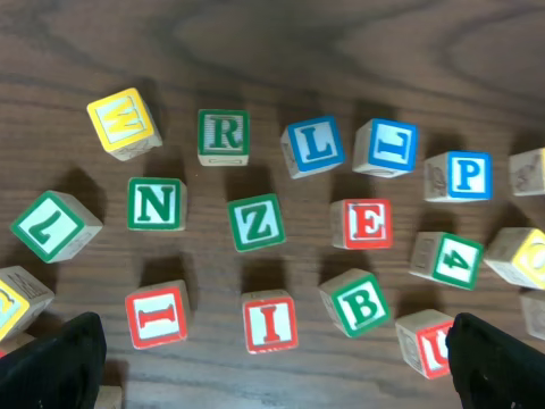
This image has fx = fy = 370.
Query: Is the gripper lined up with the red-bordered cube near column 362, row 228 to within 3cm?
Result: nope
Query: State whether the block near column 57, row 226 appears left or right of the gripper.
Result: I'm going with left.
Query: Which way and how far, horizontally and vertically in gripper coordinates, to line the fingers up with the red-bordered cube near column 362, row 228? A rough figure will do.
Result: Go 6cm right and 4cm down.
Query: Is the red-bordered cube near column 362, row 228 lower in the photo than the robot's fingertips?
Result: Nope.
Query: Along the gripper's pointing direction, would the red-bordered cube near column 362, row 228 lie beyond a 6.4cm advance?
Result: yep
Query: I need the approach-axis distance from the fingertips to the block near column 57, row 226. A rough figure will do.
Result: 11cm more.
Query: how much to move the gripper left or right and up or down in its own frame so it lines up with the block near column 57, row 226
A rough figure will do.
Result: It's 12cm left and 3cm down.
